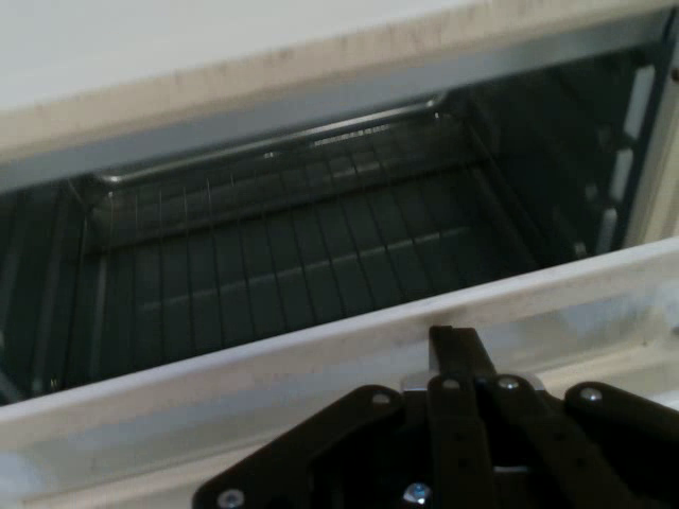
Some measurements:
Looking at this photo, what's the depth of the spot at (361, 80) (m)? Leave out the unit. 0.247
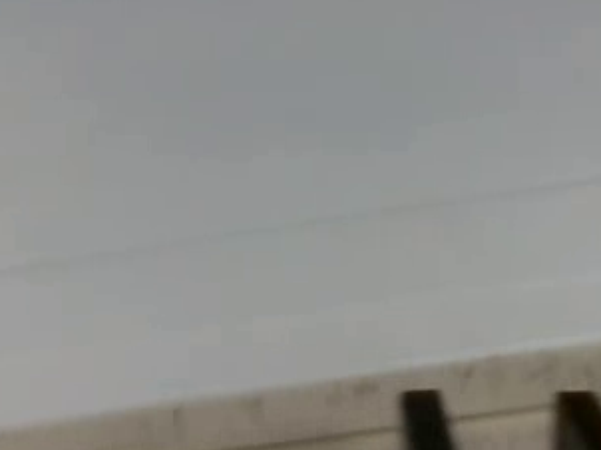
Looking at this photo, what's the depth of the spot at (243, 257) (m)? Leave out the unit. 0.287
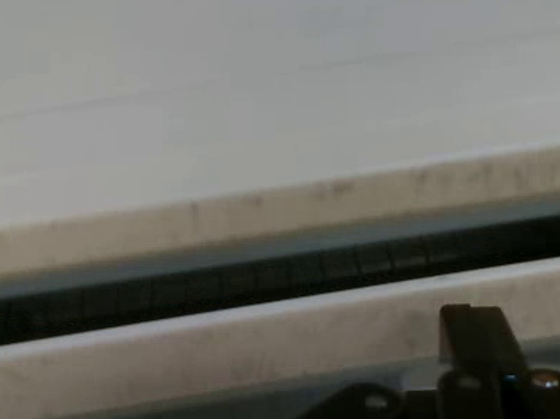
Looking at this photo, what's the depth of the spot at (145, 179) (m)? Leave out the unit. 0.232
